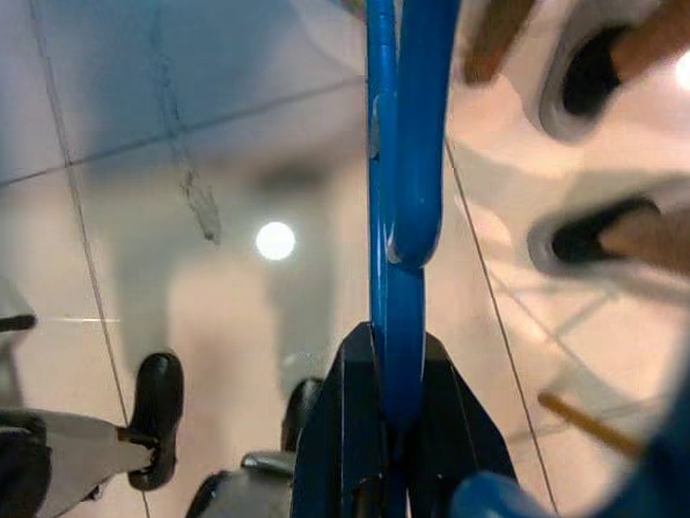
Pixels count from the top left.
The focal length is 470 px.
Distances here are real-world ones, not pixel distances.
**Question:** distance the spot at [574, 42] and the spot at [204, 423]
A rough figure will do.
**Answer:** 77 cm

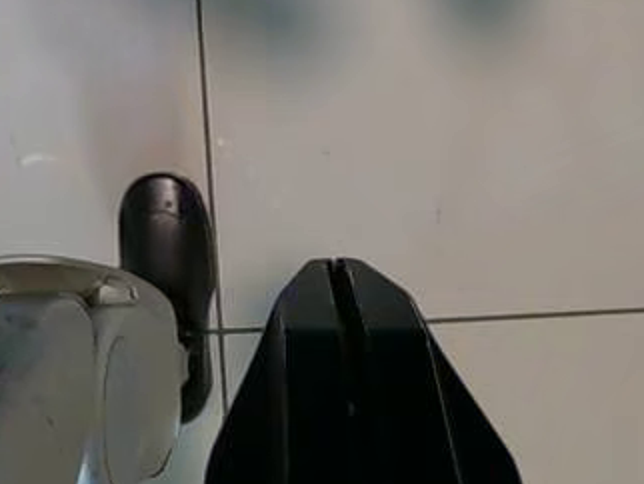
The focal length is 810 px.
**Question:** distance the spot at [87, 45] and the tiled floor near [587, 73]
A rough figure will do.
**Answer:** 39 cm

